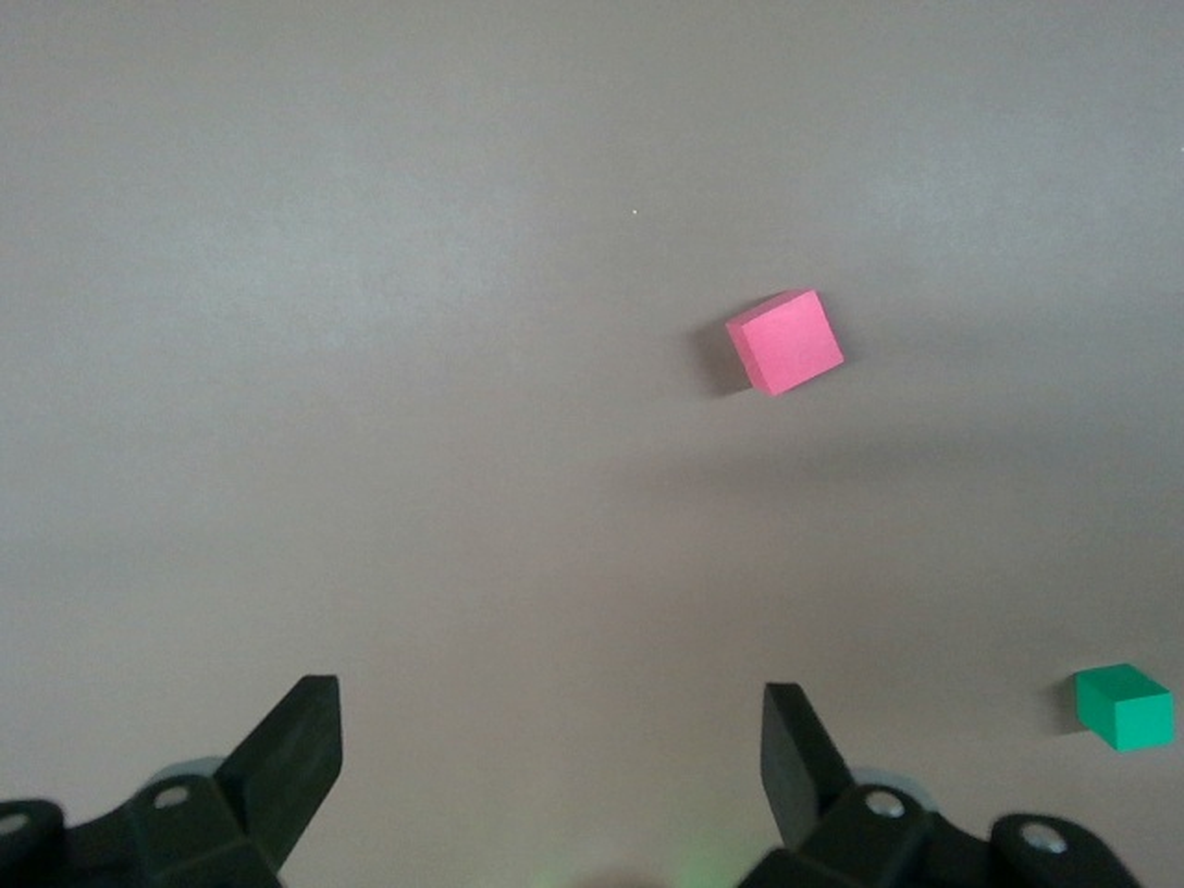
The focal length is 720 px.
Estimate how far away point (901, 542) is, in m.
0.625
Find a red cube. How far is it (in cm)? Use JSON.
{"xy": [787, 341], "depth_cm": 52.7}
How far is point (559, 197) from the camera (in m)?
0.560
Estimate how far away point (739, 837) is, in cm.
68.7
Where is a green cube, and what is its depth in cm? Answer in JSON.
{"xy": [1127, 707], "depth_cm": 60.6}
